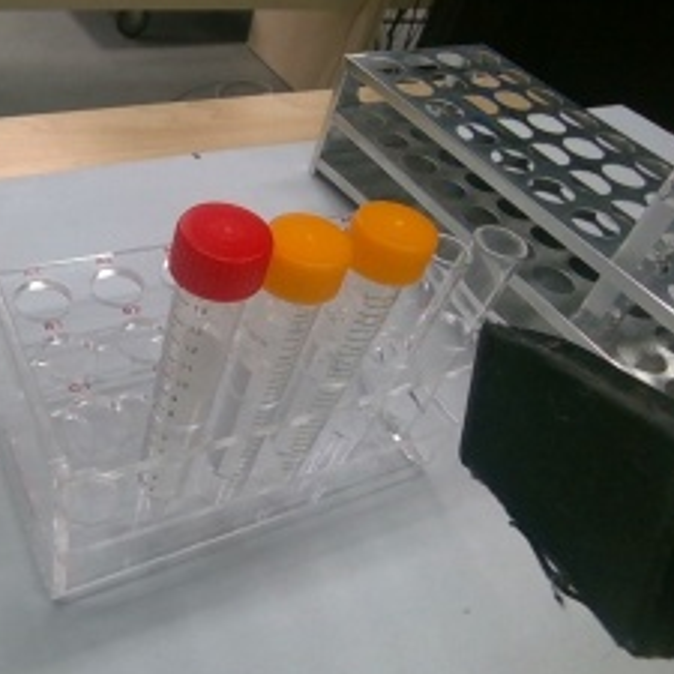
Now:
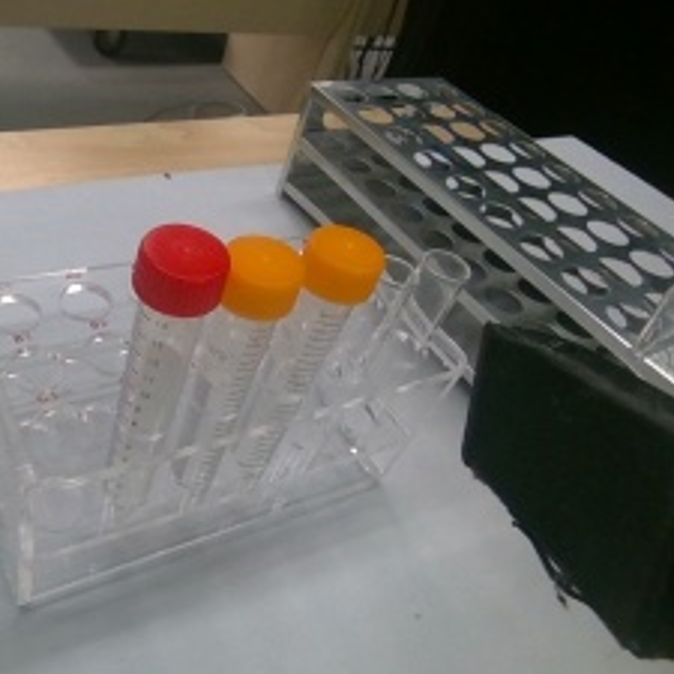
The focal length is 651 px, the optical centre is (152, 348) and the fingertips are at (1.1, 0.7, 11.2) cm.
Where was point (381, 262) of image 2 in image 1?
[433, 239]
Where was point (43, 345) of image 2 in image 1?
[74, 333]
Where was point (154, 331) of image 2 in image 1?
[192, 316]
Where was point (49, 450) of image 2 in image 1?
[82, 441]
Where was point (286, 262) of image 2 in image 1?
[331, 240]
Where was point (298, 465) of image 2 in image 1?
[339, 454]
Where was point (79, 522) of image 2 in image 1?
[113, 515]
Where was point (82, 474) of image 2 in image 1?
[116, 467]
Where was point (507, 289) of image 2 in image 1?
[557, 267]
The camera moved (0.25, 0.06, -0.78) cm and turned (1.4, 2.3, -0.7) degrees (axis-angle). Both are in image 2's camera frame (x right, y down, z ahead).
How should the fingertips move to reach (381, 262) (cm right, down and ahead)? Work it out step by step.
In image 1: (433, 239)
Lens distortion: small
Without the rotation = (433, 239) rotated by (-1.4, -2.3, 0.7) degrees = (403, 260)
Disparity in x = 403 - 381 = 22 px
Pixels from centre = 403 - 152 = 251 px
Depth = (focal length * move right - pixels from centre * move ahead) / disparity = (651 * 0.25 - 251 * (-0.78)) / 22 = (162.75 - (-195.78)) / 22 = 358.53 / 22 = 16.3 cm
Right of the camera = (x - centre x) * depth / focal length = (381 - 152) * 16.3 / 651 = 5.7 cm
Down from the camera = (y - centre y) * depth / focal length = (262 - 348) * 16.3 / 651 = -2.2 cm
Offset = (right, down, depth) - fingertips = (5.7, -2.2, 16.3) - (1.1, 0.7, 11.2) = (4.6, -2.9, 5.1) cm
Is that point where the fingertips would close? no
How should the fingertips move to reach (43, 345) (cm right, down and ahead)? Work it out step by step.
In image 1: (74, 333)
Lens distortion: small
Without the rotation = (74, 333) rotated by (-1.4, -2.3, 0.7) degrees = (47, 348)
Disparity in x = 47 - 43 = 4 px, too small to triangulate
Estimated depth ≈ 19.5 cm
Right of the camera = (x - centre x) * depth / focal length = (43 - 152) * 19.5 / 651 = -3.3 cm
Down from the camera = (y - centre y) * depth / focal length = (345 - 348) * 19.5 / 651 = -0.1 cm
Offset = (right, down, depth) - fingertips = (-3.3, -0.1, 19.5) - (1.1, 0.7, 11.2) = (-4.4, -0.8, 8.3) cm
Is that point where the fingertips would close? no
